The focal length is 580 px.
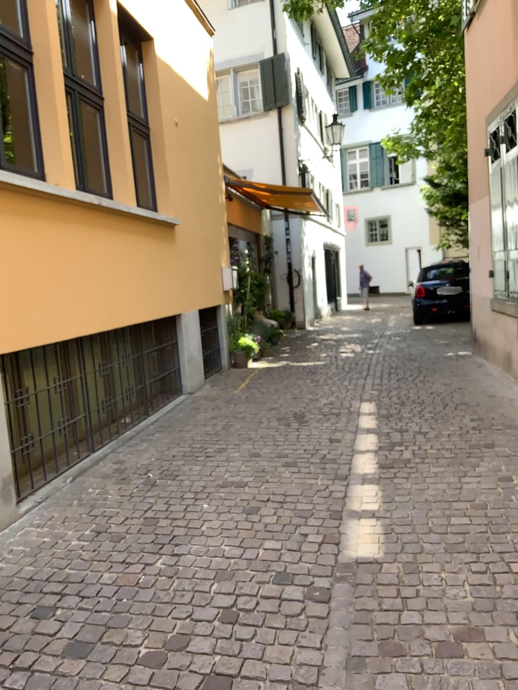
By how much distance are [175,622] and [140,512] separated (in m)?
1.20

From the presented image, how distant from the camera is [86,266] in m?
4.54

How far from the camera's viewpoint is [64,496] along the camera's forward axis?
12.6ft

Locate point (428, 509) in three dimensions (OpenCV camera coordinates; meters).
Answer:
(0.96, 0.95, 3.29)

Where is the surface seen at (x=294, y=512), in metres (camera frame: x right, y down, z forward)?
(0.20, 1.00, 3.42)

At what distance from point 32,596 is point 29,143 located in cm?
305

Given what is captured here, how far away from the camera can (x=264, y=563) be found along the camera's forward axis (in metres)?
2.83

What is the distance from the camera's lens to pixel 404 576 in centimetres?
263

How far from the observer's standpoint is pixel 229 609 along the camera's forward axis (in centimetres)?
247

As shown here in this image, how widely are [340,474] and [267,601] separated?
1.59 meters

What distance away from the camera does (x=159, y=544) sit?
308 cm

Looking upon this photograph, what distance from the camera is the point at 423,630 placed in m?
2.24

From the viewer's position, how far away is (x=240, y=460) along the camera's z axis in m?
4.39

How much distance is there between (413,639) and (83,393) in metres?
3.30

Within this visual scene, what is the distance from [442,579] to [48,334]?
2865 millimetres

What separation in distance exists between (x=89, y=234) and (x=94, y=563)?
2687 millimetres

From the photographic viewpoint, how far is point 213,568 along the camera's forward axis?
2799 mm

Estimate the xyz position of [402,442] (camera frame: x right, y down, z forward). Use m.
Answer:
(1.12, 0.78, 4.56)
